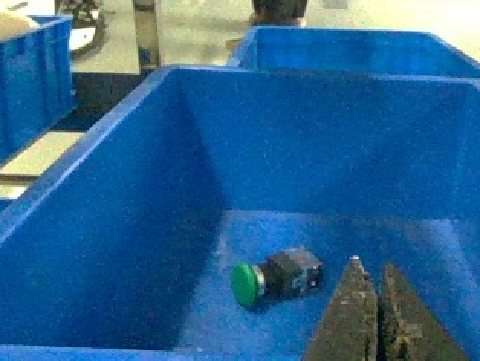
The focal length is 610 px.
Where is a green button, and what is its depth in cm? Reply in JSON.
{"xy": [245, 280], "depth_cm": 54.4}
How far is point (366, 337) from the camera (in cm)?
7.9
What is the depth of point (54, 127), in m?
1.015
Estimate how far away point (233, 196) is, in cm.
71.3
